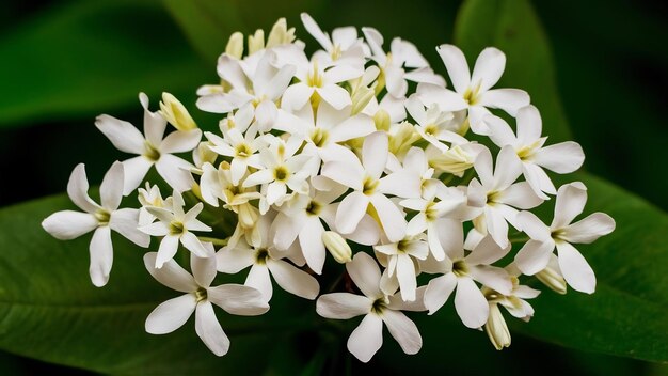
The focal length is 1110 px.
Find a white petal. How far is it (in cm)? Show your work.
Position in the image: (100, 255)
Endpoints: (99, 286), (104, 225)
Apparent size = sqrt((104 - 99)**2 + (286 - 225)**2) = 61 px
Real size ~ 1.4 cm
Distance from the camera = focal length * real size / apparent size = 1110 * 1.4 / 61 = 25.5 cm
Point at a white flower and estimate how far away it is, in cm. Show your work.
Position in the image: (97, 219)
Endpoints: (82, 163), (106, 283)
Apparent size = sqrt((106 - 82)**2 + (283 - 163)**2) = 122 px
Real size ~ 2.7 cm
Distance from the camera = focal length * real size / apparent size = 1110 * 2.7 / 122 = 24.6 cm
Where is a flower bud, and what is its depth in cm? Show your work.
Position in the image: (497, 328)
Endpoints: (492, 303), (502, 348)
Apparent size = sqrt((502 - 492)**2 + (348 - 303)**2) = 46 px
Real size ~ 1.0 cm
Distance from the camera = focal length * real size / apparent size = 1110 * 1.0 / 46 = 24.1 cm
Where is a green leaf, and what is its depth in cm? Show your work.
Position in the image: (616, 286)
Endpoints: (597, 350), (637, 197)
Apparent size = sqrt((637 - 597)**2 + (350 - 197)**2) = 158 px
Real size ~ 4.1 cm
Distance from the camera = focal length * real size / apparent size = 1110 * 4.1 / 158 = 28.8 cm
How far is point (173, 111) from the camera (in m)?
0.255
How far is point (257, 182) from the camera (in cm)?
23.4
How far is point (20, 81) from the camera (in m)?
0.339
